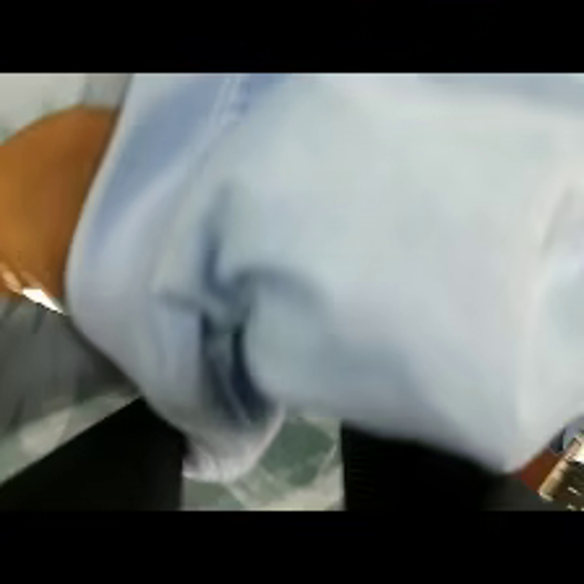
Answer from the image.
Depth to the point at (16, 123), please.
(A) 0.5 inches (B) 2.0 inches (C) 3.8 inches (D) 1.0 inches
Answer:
(C)
